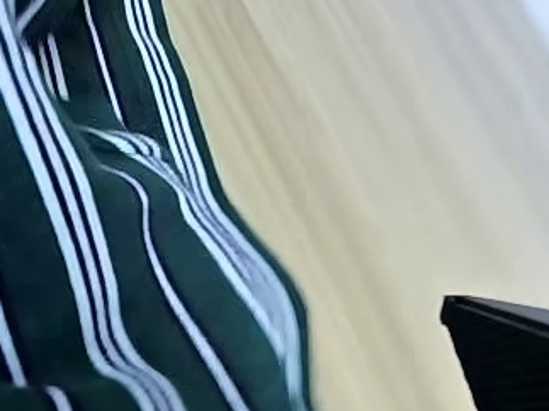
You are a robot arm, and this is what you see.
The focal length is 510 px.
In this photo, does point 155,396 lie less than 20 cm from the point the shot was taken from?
Yes.
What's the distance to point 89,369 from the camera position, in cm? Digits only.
10.5
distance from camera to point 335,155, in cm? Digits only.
24.0
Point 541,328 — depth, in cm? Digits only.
7.6
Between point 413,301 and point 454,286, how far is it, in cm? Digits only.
4.3
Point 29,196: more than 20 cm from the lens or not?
No.
